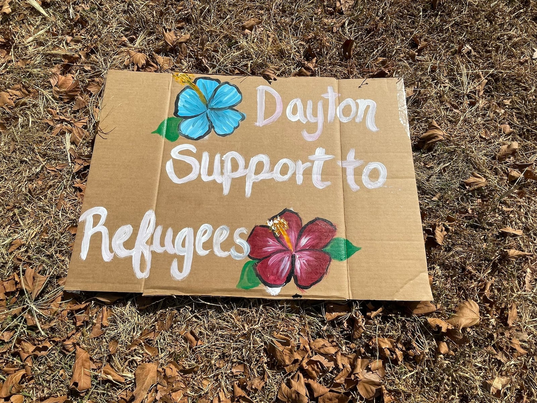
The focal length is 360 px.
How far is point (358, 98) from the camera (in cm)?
87.7
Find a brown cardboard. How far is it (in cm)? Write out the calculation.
Position in the image: (205, 202)
Edge pixels: (87, 186), (417, 199)
Size in pixels = sqrt((417 - 87)^2 + (199 - 186)^2) = 330 px
Actual size: about 75.0 cm
Depth = focal length * actual size / size in pixels = 360 * 75.0 / 330 = 81.8 cm
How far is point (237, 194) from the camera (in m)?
0.811
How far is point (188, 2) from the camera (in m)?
0.955
